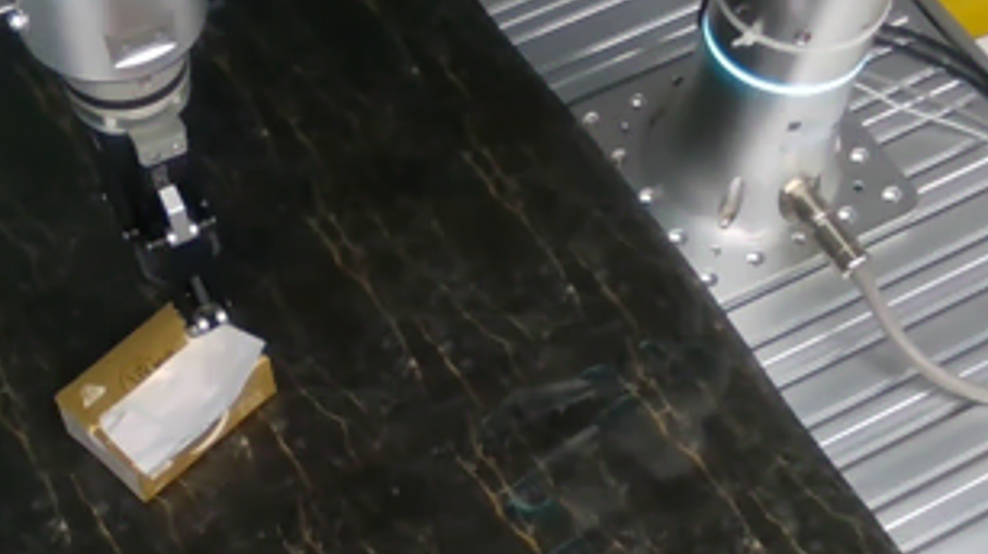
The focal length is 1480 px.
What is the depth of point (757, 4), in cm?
102.8
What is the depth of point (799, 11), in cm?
101.3
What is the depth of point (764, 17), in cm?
103.2
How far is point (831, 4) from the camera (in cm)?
100.3
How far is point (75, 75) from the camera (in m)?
0.74
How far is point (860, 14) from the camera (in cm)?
101.8
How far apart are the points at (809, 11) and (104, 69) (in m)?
0.52
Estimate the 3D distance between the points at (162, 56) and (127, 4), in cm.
4.3
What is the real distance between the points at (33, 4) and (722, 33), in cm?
56.0
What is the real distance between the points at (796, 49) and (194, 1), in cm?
49.0
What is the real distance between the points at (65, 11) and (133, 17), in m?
0.03
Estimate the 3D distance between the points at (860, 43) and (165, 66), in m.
0.55
